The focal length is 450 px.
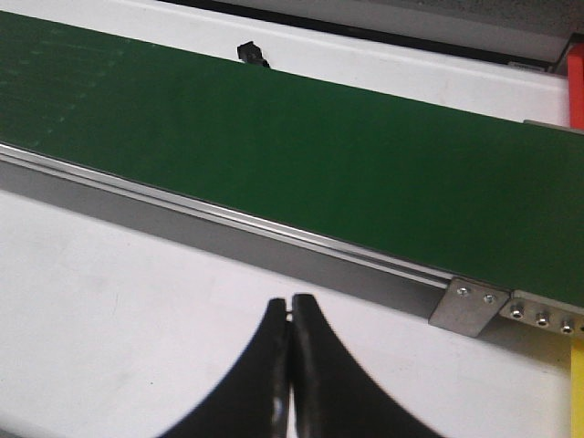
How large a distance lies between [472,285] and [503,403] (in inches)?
3.53

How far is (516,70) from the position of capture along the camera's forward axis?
493mm

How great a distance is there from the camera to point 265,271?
349mm

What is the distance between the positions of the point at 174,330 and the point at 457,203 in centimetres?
21.6

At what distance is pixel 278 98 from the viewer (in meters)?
0.364

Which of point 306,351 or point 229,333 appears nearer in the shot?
point 306,351

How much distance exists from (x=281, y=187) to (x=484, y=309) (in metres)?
0.152

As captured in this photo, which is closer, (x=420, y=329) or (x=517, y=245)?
(x=517, y=245)

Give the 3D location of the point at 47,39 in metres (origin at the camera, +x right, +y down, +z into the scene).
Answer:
(-0.220, -0.154, 0.413)

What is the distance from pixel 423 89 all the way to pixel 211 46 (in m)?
0.247

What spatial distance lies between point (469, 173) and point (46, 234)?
332 mm

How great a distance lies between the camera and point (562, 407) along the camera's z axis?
0.292 metres

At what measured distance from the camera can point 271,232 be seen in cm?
30.3

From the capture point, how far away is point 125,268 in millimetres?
352

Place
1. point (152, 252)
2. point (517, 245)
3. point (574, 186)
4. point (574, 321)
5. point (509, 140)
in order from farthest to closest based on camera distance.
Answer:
point (152, 252)
point (509, 140)
point (574, 186)
point (517, 245)
point (574, 321)

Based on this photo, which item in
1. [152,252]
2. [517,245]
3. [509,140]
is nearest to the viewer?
[517,245]

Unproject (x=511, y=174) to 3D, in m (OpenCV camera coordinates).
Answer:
(0.155, -0.024, 0.316)

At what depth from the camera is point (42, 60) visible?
0.394 metres

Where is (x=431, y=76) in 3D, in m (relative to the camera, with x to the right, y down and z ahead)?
(0.154, -0.143, 0.490)

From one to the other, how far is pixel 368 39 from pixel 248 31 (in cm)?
14.3

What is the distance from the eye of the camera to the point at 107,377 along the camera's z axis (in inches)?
11.98

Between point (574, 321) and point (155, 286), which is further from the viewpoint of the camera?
point (155, 286)

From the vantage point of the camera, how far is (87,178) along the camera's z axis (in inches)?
12.96
